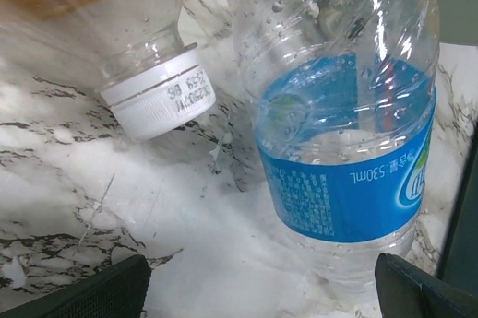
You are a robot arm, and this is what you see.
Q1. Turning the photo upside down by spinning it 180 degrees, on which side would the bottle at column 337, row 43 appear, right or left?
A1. left

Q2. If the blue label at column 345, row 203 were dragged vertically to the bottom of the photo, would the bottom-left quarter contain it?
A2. no

